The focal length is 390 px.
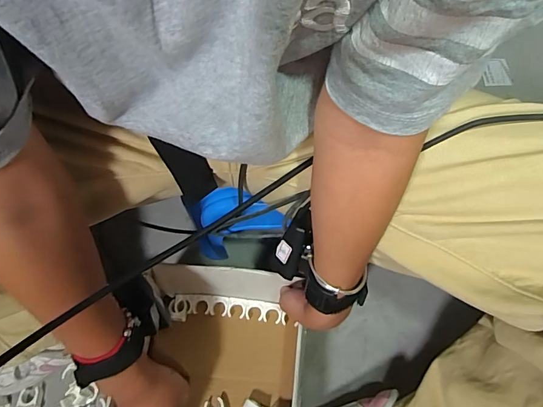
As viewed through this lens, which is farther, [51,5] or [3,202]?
[3,202]

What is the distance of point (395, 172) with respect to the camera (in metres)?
0.242

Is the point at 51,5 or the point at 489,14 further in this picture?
the point at 51,5

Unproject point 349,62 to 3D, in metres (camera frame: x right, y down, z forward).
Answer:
(0.040, -0.072, 0.188)

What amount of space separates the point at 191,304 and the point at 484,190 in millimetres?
436

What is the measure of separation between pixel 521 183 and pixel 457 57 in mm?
157

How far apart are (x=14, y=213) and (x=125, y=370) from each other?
19.9cm

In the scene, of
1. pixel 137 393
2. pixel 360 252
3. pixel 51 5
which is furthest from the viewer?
pixel 137 393

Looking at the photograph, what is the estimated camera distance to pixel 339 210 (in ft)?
0.905

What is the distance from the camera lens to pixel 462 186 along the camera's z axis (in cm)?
28.9

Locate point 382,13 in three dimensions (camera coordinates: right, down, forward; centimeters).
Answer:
(4.8, -8.3, 15.6)

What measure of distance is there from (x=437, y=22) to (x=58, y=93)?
27.9cm

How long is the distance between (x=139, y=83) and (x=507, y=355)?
380 mm

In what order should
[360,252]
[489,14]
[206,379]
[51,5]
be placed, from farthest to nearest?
1. [206,379]
2. [360,252]
3. [51,5]
4. [489,14]

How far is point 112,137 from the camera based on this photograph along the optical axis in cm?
33.3

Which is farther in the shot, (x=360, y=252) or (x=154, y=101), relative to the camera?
(x=360, y=252)

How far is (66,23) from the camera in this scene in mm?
192

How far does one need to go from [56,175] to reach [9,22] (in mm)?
128

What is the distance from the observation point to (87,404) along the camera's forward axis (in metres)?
0.573

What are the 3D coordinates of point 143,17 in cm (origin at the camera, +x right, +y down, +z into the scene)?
(-6.2, -9.2, 18.4)

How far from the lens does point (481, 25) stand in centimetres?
14.2

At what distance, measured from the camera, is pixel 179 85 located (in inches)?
9.60

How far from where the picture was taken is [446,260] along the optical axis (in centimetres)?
30.8
